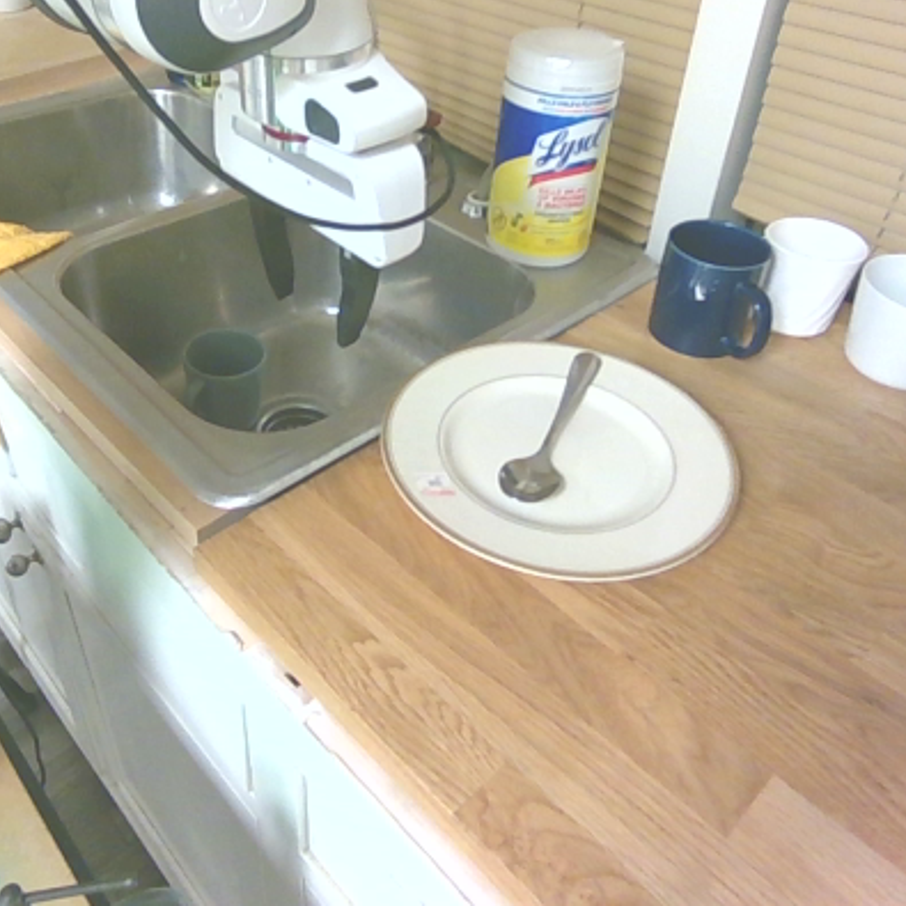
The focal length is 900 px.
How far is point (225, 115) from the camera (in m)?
0.67
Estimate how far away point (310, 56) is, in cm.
54.5
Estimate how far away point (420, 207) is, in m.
0.58
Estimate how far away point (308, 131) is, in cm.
55.8
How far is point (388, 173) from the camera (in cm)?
55.3
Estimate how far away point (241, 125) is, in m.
0.66
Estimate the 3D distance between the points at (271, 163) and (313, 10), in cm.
14.8
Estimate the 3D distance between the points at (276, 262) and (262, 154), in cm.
9.8
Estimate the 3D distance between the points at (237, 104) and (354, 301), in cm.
16.4
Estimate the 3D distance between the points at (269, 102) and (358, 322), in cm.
17.8
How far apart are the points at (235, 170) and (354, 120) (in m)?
0.18
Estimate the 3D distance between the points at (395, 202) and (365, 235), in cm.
3.0
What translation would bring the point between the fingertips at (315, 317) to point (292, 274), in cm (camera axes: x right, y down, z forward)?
-1.9, -3.6, 1.9
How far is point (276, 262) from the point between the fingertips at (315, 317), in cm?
5.3
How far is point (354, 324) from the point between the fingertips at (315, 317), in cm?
5.5
